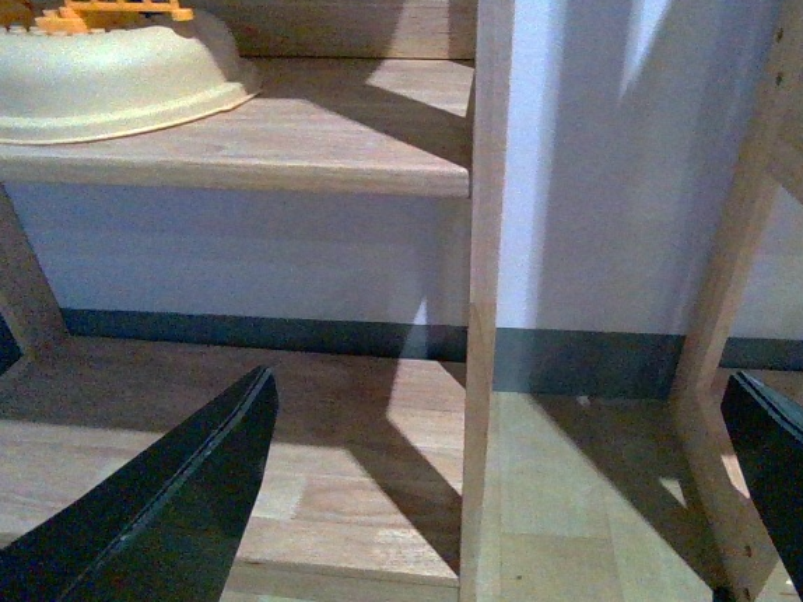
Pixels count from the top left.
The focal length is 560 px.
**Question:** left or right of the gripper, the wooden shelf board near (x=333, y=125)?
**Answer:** left

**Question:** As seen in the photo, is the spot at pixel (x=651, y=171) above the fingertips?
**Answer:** yes

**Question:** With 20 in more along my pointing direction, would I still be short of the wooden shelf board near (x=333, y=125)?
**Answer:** no

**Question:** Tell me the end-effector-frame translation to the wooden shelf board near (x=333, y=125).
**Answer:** left: 3.3 in; down: 1.2 in; forward: 11.5 in

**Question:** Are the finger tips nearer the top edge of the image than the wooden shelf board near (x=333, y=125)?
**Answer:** no

